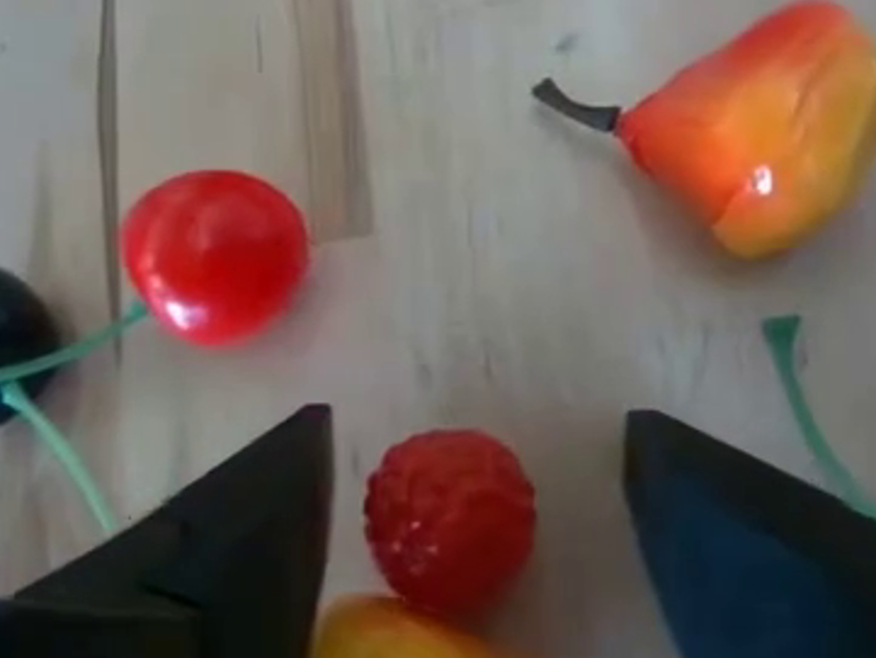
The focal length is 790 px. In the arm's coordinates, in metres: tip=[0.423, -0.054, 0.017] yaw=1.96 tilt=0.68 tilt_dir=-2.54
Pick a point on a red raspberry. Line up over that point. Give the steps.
Red raspberry: pixel (447, 520)
Going straight down, the gripper lands at: (482, 440)
Gap right in the picture ~ -0.003 m
Gap up in the picture ~ -0.011 m
Picture right, in the arm's axes = (cos(yaw), sin(yaw)) = (cos(1.96), sin(1.96)) = (-0.379, 0.925)
Picture up, in the arm's axes = (-sin(yaw), cos(yaw)) = (-0.925, -0.379)
Move = gap right * picture right + gap up * picture up = -0.003 * (-0.379, 0.925) + (-0.011) * (-0.925, -0.379) = (0.011, 0.001) m
New position = tip + move = (0.423, -0.054) + (0.011, 0.001) = (0.434, -0.053) m
Distance to move = sqrt(0.011**2 + 0.001**2) = 0.011 m
Lined up before moving (within 0.02 m)? 0.011 < 0.02, so yes
